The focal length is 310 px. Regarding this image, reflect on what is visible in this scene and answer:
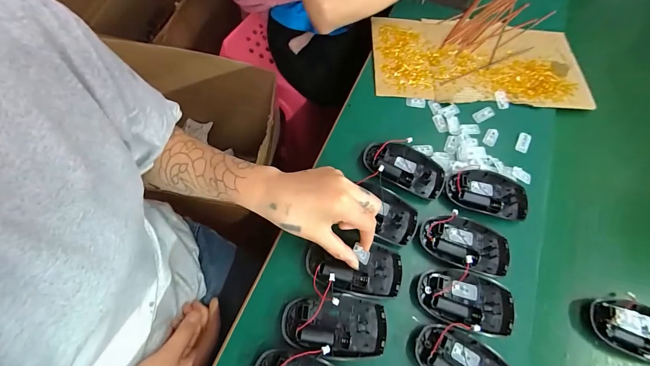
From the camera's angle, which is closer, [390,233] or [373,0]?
[390,233]

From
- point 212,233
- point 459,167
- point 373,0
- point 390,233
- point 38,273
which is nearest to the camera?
point 38,273

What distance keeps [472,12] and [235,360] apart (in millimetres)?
650

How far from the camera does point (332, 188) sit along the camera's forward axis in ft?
0.978

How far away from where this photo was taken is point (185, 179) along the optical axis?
0.359 metres

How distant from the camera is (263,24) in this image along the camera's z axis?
2.837 feet

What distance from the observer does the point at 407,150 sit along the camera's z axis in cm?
41.4

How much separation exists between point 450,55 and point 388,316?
41.3cm

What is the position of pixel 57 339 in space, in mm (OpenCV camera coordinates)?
(-198, 116, 229)

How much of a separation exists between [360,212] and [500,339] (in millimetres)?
241

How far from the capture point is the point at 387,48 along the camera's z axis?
0.498 m

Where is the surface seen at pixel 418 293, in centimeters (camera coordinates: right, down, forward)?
(10.4, 12.2, 34.4)

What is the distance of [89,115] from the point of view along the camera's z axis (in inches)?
8.62

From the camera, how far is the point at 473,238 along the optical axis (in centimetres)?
37.5

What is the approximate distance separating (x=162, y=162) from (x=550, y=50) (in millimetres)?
635

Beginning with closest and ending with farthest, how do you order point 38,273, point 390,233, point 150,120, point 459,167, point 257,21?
1. point 38,273
2. point 150,120
3. point 390,233
4. point 459,167
5. point 257,21

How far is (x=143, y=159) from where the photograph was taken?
13.67 inches

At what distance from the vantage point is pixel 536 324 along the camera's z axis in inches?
14.44

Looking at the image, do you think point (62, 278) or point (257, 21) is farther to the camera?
point (257, 21)

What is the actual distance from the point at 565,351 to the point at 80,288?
480 mm

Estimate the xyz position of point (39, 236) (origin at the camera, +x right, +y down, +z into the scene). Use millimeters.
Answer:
(-174, 32, 188)

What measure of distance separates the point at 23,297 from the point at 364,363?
0.914 feet

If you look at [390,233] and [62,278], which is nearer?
[62,278]
